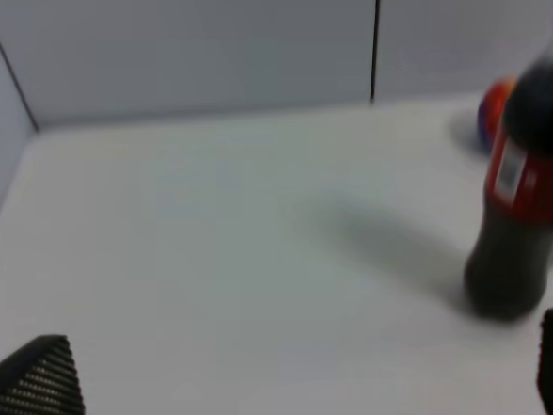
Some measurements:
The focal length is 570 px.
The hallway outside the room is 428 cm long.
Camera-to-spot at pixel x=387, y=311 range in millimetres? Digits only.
463
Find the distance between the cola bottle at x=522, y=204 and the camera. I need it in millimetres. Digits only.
367
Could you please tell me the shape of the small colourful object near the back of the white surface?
It looks round.
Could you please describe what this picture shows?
A blurry view of a white surface with a grey panel behind it, a dark bottle-like object with a red band on the right, a small colourful object partly hidden behind it, and dark gripper fingers at the lower edges.
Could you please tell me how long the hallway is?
428 cm
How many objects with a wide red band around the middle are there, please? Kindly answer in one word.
One
